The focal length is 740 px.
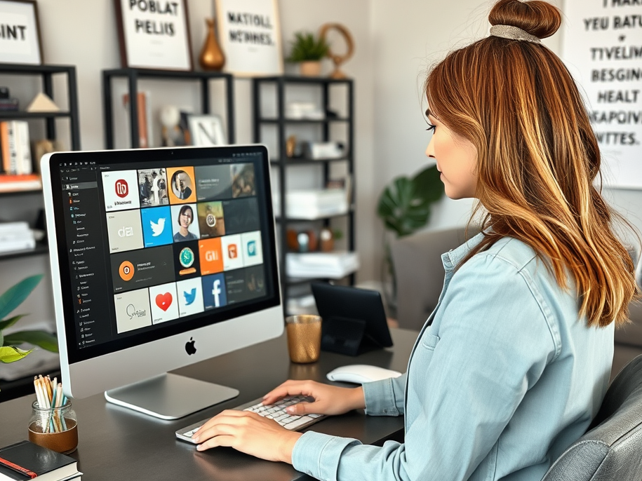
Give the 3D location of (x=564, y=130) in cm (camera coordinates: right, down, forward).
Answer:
(36, -16, 108)

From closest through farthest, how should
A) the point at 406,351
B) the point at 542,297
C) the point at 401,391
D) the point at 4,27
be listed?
1. the point at 542,297
2. the point at 401,391
3. the point at 406,351
4. the point at 4,27

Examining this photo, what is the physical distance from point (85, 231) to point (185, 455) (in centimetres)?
42

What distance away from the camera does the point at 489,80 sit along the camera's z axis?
3.54 feet

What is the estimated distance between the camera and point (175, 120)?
3701 mm

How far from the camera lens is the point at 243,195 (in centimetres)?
161

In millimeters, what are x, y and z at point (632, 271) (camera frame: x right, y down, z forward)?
(511, 50, 1212)

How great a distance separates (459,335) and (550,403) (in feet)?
0.58

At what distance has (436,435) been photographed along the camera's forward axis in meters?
1.00

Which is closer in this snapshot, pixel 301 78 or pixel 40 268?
pixel 40 268

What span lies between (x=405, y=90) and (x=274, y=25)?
1.07m

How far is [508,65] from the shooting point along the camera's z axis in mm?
1083

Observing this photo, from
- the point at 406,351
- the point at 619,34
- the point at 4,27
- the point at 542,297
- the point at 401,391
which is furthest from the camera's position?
the point at 619,34

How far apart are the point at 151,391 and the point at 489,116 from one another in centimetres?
86

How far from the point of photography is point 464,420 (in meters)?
0.98

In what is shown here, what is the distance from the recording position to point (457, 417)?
0.98m

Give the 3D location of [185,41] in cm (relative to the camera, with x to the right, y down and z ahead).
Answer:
(-70, -103, 379)

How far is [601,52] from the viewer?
4.13m

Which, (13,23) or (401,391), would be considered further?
(13,23)

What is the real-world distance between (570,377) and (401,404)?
40cm

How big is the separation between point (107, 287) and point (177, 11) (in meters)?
2.75

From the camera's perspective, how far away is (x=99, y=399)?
1.46m
